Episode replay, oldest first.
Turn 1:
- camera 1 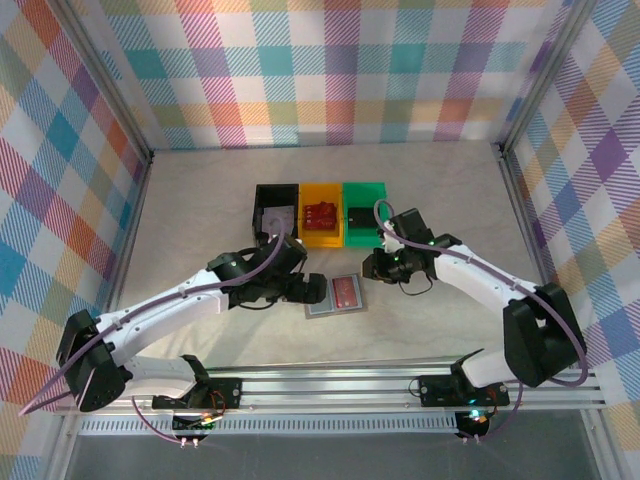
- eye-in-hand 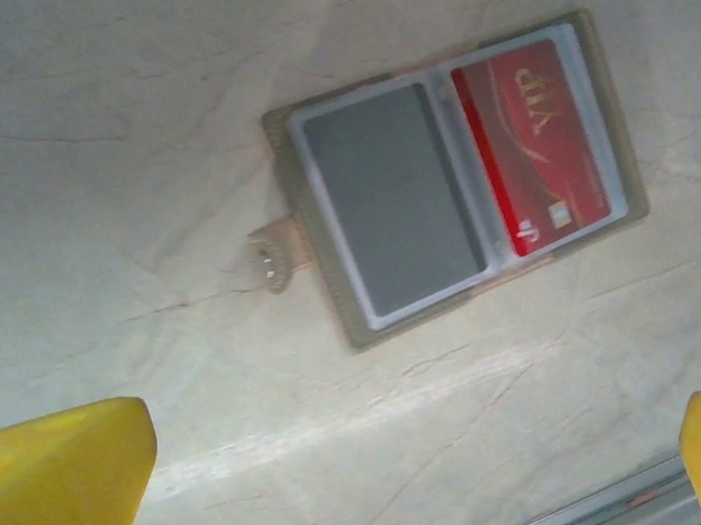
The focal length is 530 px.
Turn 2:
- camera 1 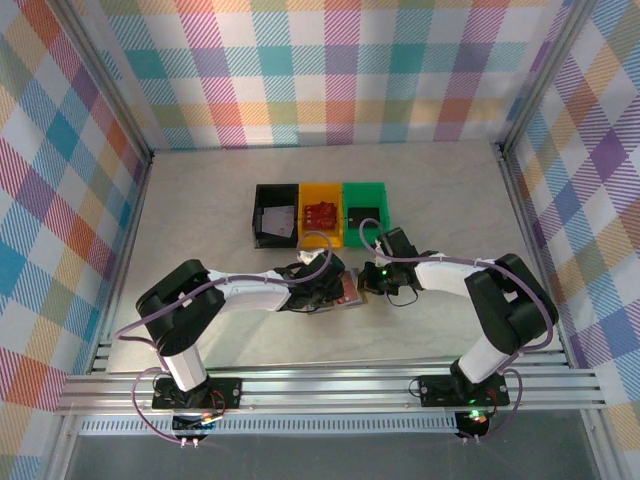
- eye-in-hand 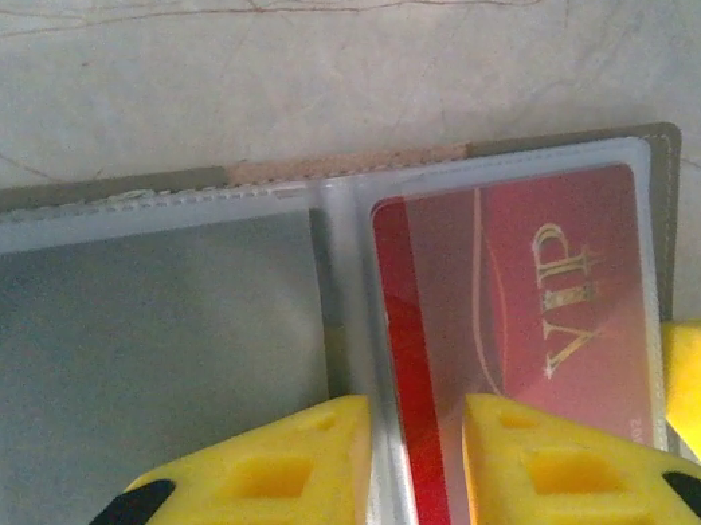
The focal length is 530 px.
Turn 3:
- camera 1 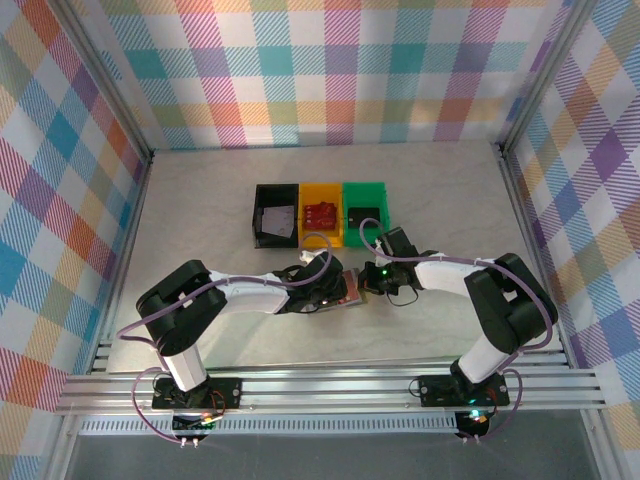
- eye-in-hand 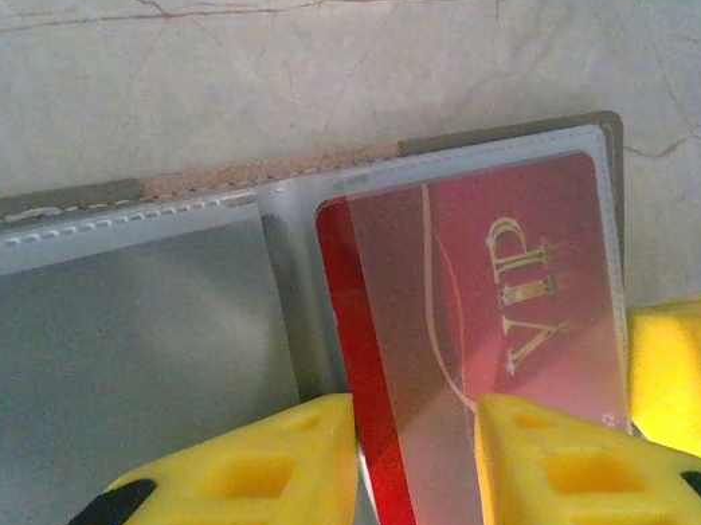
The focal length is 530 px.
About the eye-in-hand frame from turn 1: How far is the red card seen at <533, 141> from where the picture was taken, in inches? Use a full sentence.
The depth of the red card seen at <533, 141> is 9.2 inches.

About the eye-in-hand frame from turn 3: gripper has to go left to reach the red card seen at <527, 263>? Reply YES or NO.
NO

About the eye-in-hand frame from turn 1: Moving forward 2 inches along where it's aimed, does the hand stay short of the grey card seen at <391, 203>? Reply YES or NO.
YES

